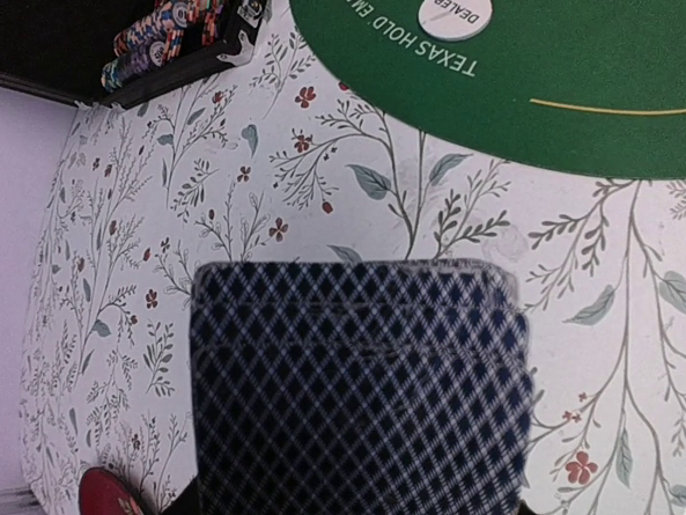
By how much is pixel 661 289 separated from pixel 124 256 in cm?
39.1

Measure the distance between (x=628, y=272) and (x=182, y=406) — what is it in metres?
0.29

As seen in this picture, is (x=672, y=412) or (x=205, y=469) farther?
(x=672, y=412)

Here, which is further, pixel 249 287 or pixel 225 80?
pixel 225 80

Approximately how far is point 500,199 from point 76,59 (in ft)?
1.46

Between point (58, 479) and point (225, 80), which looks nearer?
point (225, 80)

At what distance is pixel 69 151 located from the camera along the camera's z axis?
439mm

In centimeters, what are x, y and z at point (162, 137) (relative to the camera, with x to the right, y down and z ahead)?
(-16.5, -10.9, 32.4)

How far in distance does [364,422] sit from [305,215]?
18.7cm

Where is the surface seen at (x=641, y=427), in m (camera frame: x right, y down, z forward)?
(0.137, 0.079, 0.134)

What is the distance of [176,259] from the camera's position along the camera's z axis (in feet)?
0.94

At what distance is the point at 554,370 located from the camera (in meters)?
0.16

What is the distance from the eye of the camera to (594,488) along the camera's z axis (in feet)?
0.45

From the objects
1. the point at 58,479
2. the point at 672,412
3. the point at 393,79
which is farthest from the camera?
the point at 58,479

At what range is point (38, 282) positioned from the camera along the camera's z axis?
426 mm

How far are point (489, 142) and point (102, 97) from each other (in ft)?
1.28

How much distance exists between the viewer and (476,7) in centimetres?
19.9

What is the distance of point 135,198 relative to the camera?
32.8 cm

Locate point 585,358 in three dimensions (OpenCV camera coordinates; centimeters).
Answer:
(11.1, 4.7, 15.3)

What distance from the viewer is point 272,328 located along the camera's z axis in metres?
0.06

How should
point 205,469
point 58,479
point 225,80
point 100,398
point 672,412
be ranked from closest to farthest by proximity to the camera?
1. point 205,469
2. point 672,412
3. point 225,80
4. point 100,398
5. point 58,479

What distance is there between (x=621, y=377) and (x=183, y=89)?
39.1 centimetres

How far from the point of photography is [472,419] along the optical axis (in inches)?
2.09
